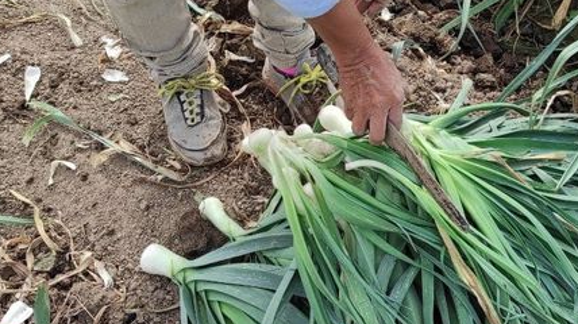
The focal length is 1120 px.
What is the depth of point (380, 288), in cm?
157.5
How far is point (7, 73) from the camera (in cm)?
203.6
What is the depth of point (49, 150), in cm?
194.4
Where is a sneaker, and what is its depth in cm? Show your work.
Pixel: (195, 116)
Edges: (189, 76), (201, 165)
Apparent size = sqrt((201 - 189)^2 + (165 - 76)^2) = 90 px
True size: about 15.4 cm
Distance = focal length * true size / apparent size = 1120 * 15.4 / 90 = 191.6 cm
